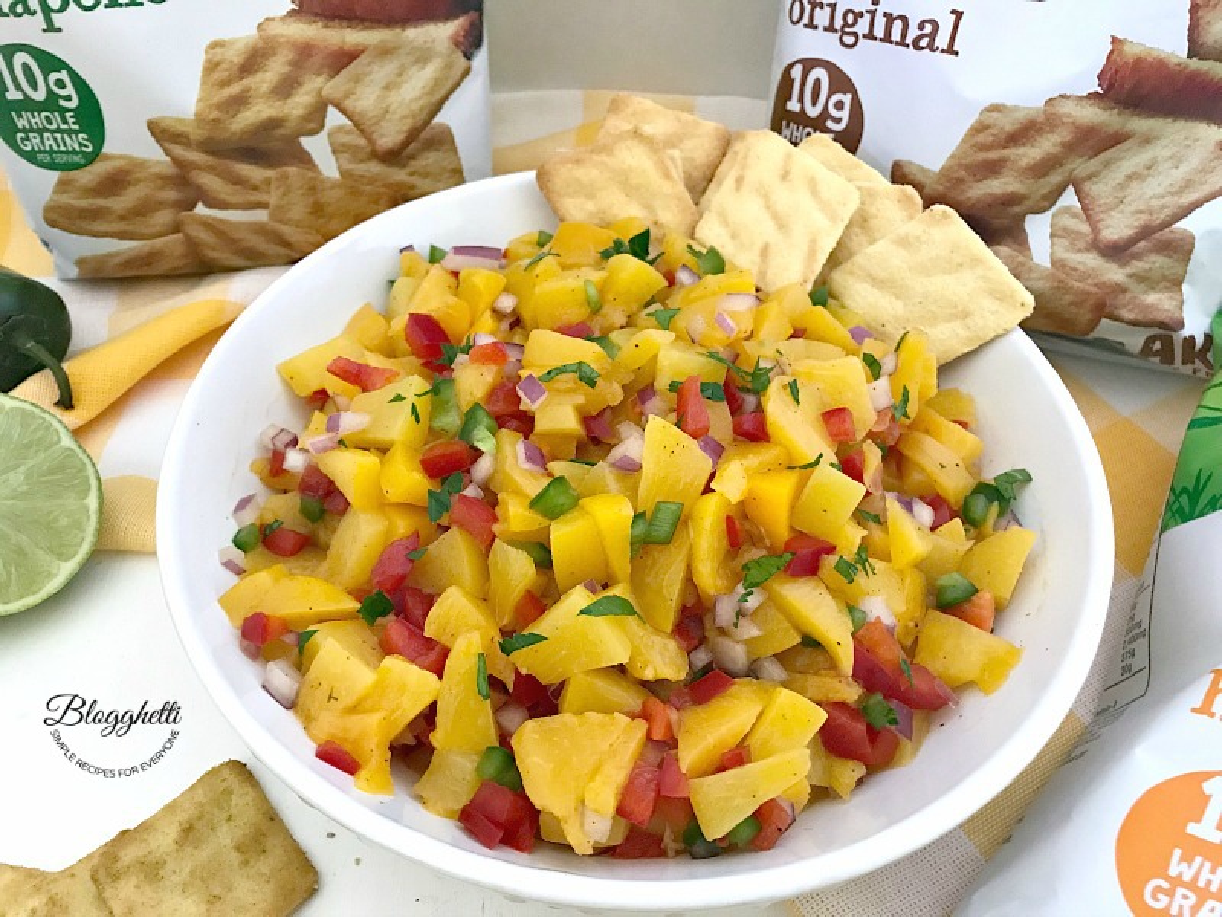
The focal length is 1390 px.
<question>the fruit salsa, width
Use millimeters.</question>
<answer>195 millimetres</answer>
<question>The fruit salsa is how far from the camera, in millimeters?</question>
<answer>334 millimetres</answer>
